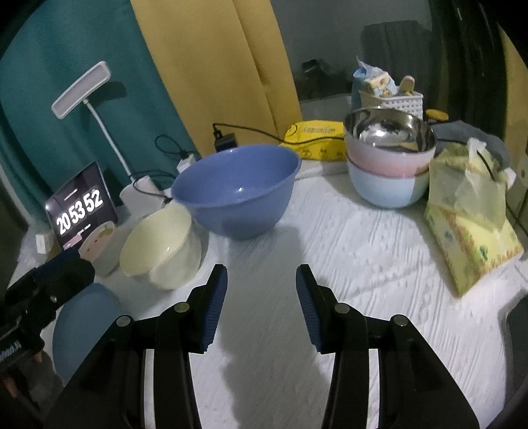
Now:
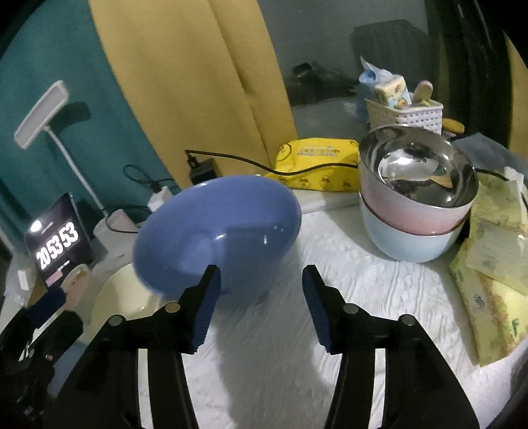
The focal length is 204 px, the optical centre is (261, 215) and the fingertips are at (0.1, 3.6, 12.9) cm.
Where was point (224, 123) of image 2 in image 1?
[244, 106]
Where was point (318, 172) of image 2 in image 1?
[317, 144]
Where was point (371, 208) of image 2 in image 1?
[353, 162]
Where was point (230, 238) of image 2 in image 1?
[244, 191]
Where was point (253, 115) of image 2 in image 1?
[267, 100]
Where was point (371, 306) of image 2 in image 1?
[357, 240]
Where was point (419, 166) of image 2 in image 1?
[392, 137]
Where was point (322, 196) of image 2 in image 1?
[320, 163]
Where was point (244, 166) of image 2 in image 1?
[258, 141]
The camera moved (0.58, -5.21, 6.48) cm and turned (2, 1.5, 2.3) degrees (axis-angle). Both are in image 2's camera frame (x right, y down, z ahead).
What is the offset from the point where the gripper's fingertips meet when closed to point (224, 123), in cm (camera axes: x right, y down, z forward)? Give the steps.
Same point in image 1: (244, 106)
Lens distortion: noticeable, but triangulation still works here
With the camera's turn undone = (244, 106) rotated by (-2, -1.5, -2.3) degrees = (235, 116)
Parallax in x = 235 − 224 = 11 px
Pixels from centre = 235 − 261 = -26 px
Depth = (focal length × move right − pixels from centre × move ahead) ÷ parallax = (204 × 0.58 − (-26) × 6.48) ÷ 11 = (118.32 − (-168.48)) ÷ 11 = 286.8 ÷ 11 = 26.1 cm
Right of the camera ≈ -5.1 cm
Down from the camera ≈ -12.8 cm
From the fingertips = (right, down, depth) − fingertips = (-5.1, -12.8, 26.1) − (0.1, 3.6, 12.9) = (-5.2, -16.4, 13.2) cm
Between the fingers? no
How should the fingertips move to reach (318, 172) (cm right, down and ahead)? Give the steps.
Same point in image 1: (317, 144)
Lens distortion: too large to triangulate
Depth by eye ≈ 24.3 cm
Right of the camera ≈ 7.1 cm
Down from the camera ≈ -5.3 cm
From the fingertips = (right, down, depth) − fingertips = (7.1, -5.3, 24.3) − (0.1, 3.6, 12.9) = (7.0, -8.9, 11.4) cm
Between the fingers? no
